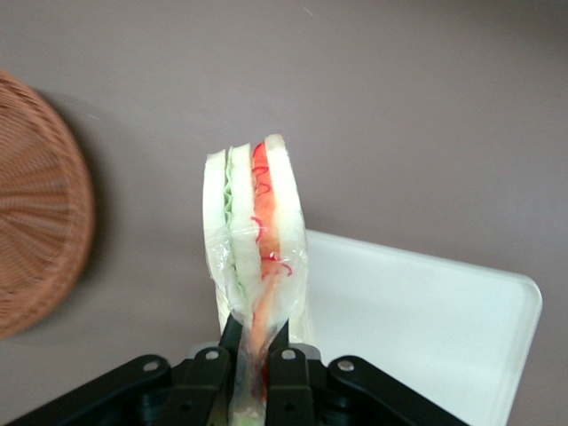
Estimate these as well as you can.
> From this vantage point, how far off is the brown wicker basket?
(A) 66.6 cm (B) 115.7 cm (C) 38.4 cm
C
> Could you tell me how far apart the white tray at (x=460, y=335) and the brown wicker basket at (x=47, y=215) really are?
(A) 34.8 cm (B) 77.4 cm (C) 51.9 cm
C
